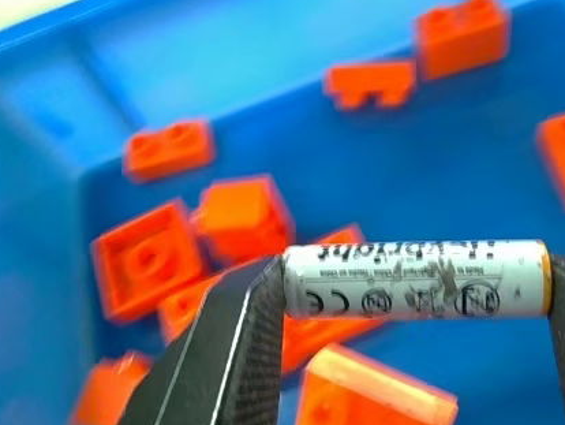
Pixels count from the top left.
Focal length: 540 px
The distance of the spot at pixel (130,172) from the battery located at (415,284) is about 15.5 centimeters.
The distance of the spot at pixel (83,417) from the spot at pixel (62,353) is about 2.5 centimeters.
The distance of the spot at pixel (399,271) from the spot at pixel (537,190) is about 9.6 centimeters.
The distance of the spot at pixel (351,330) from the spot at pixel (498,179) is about 7.2 centimeters.
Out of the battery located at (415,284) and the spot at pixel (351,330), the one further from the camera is the spot at pixel (351,330).
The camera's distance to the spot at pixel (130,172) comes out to 22.0 centimeters.
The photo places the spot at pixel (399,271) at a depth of 9.4 centimeters.
